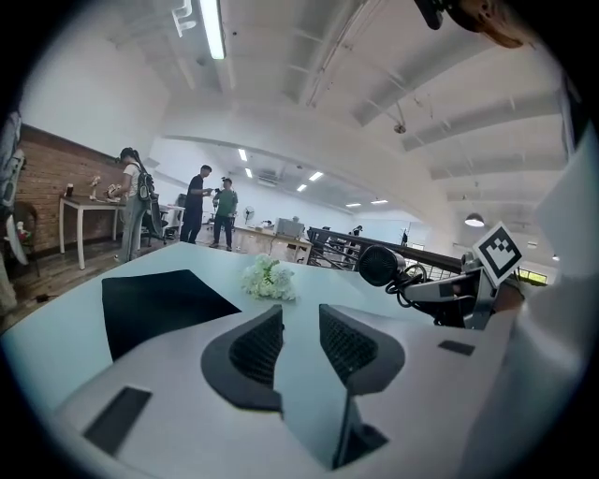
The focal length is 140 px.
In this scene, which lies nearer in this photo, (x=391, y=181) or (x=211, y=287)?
(x=211, y=287)

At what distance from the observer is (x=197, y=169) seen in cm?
380.3

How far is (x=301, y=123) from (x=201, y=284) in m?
3.049

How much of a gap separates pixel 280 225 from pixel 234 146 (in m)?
1.745

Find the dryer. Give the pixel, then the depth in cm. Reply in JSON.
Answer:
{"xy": [380, 266], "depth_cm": 22.2}

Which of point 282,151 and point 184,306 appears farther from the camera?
point 282,151

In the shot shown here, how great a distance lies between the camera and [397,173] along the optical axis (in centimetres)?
291.2

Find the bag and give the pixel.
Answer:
[154,304]

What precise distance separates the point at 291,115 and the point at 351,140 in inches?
51.73

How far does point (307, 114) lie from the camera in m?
2.246

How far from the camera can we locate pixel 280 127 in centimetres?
220.0

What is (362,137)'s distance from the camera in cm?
256.0

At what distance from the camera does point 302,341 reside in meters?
0.237

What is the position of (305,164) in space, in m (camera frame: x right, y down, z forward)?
(0.108, -1.373, 2.439)

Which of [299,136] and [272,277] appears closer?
[272,277]

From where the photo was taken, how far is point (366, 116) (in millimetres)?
2283

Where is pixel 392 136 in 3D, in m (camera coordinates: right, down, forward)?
(2.207, -2.434, 2.564)

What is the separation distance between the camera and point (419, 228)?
171.90 inches

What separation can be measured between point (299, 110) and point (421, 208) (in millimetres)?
4042
